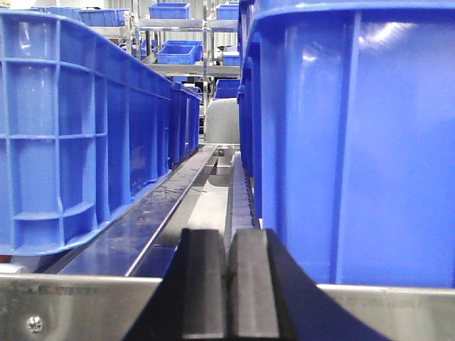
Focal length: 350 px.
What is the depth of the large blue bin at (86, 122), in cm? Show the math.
True span: about 15.6 cm
Opposite edges: (86, 26), (86, 242)
Span in pixels = 242 - 26 = 216 px
Depth = focal length * true span / span in pixels = 350 * 15.6 / 216 = 25.3 cm
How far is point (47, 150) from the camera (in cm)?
23.9
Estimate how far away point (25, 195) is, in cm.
23.9
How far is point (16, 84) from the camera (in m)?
0.227
